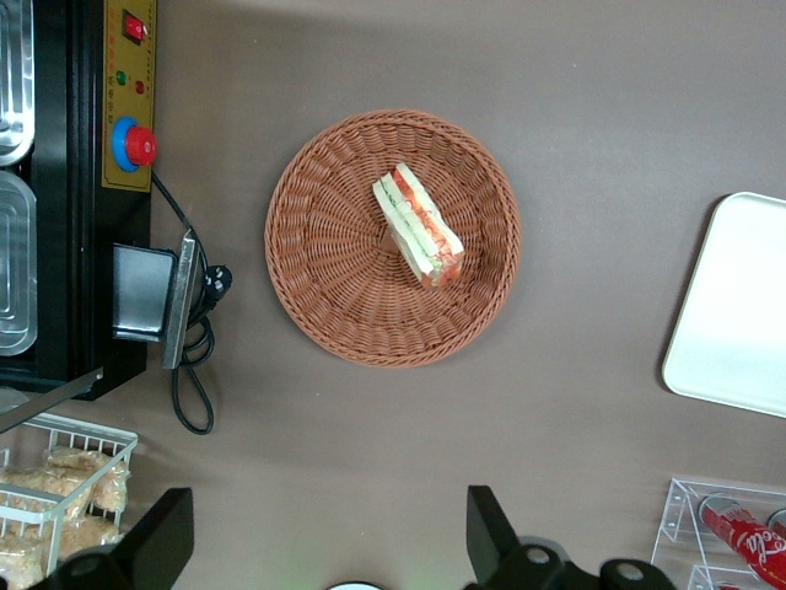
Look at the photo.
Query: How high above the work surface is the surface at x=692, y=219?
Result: about 0.0 cm
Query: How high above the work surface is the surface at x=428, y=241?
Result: about 8.5 cm
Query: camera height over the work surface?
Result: about 59.8 cm
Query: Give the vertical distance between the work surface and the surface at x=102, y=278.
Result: about 8.7 cm
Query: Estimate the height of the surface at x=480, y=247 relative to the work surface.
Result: about 1.7 cm
